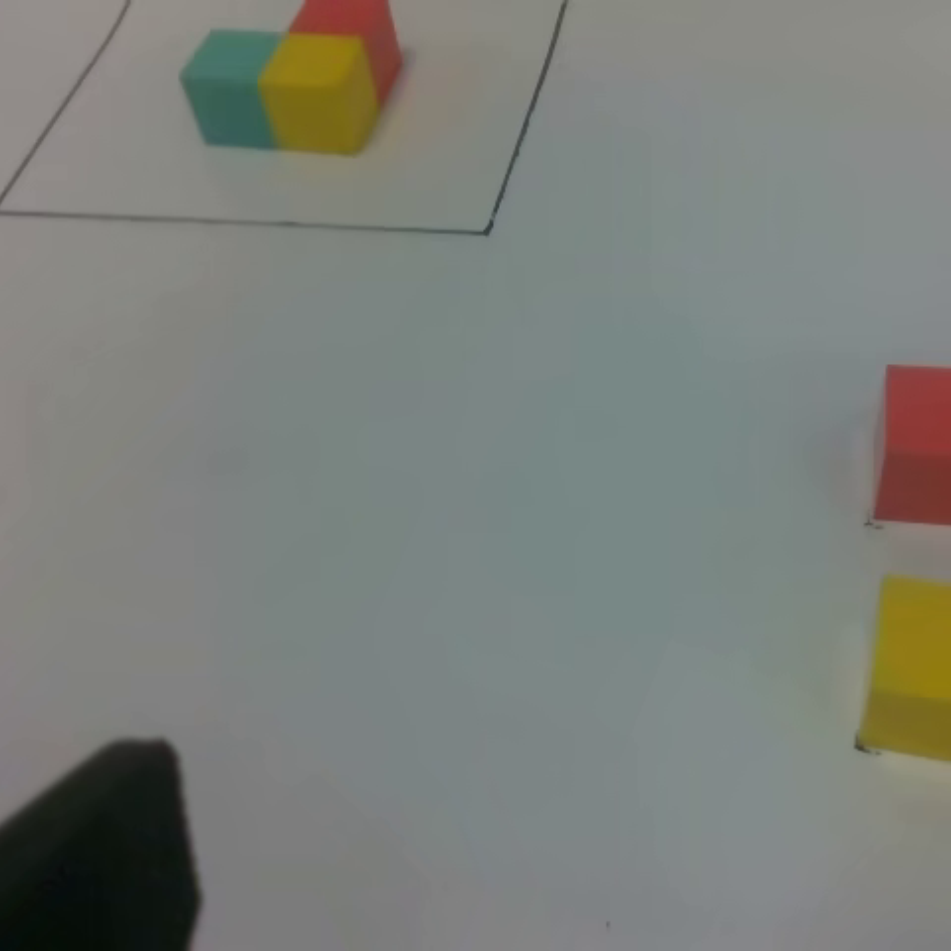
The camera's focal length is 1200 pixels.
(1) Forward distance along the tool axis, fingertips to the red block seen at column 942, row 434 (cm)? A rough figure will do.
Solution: Around 28 cm
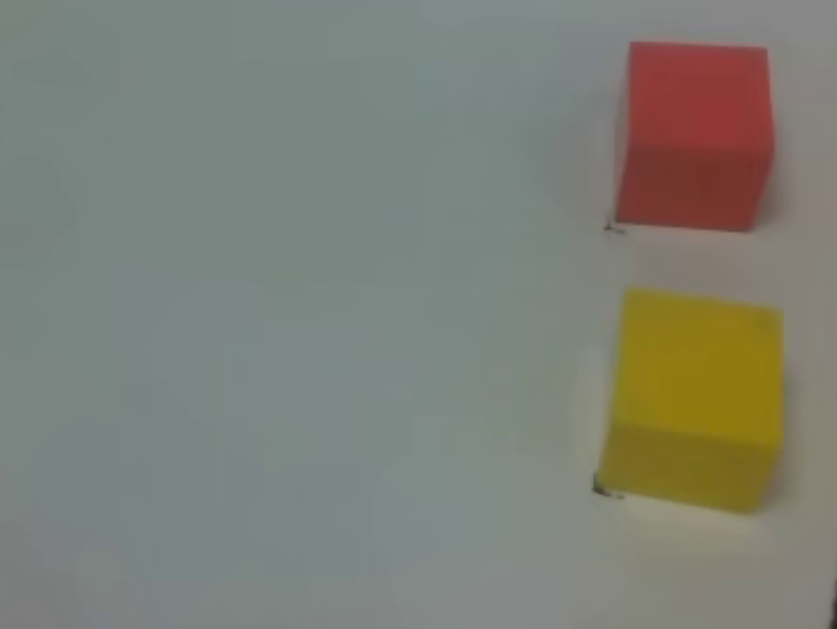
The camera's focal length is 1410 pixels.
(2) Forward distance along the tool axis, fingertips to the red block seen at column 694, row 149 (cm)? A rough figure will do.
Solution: Around 27 cm
